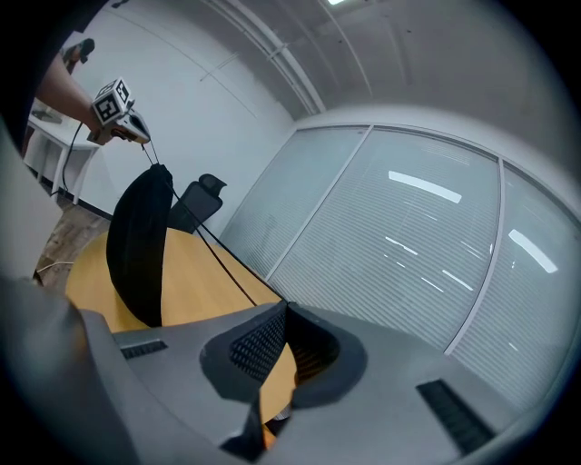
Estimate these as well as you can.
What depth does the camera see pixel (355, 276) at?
Around 0.666 m.

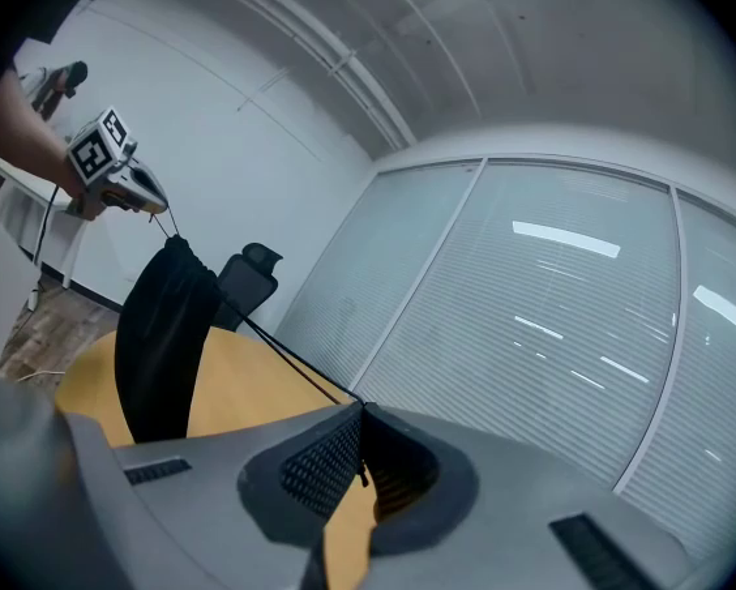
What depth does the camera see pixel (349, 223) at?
Around 1.685 m.

